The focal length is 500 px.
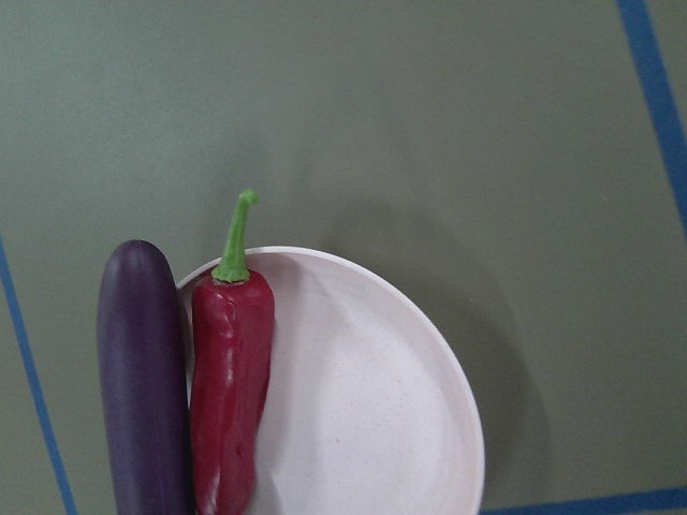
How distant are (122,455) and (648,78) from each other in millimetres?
298

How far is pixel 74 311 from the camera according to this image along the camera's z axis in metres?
0.335

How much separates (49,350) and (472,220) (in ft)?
0.978

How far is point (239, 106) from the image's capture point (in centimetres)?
28.0

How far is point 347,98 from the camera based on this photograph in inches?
10.16

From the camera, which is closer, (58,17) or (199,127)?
(199,127)

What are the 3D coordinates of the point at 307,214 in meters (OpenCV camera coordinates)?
(-0.020, -0.025, 0.271)

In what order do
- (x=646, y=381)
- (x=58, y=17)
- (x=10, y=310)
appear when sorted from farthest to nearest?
1. (x=10, y=310)
2. (x=58, y=17)
3. (x=646, y=381)

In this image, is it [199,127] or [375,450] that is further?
[199,127]

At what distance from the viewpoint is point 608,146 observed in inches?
8.62

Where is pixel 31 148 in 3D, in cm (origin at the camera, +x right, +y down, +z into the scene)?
(-21.1, -7.5, 33.6)

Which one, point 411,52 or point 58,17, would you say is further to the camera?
point 58,17

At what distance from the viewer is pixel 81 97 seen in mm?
318

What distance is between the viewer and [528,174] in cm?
23.1

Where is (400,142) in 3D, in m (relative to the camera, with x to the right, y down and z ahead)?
(0.029, -0.059, 0.250)

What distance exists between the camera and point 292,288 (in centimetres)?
26.8

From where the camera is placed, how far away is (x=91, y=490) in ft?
1.126

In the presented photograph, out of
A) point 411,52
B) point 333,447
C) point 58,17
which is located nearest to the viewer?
point 411,52

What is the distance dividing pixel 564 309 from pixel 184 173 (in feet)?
0.723

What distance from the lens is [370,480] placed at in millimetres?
264

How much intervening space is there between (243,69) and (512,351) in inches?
8.14

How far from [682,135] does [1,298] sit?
1.393ft

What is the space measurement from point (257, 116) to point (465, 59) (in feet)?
0.375
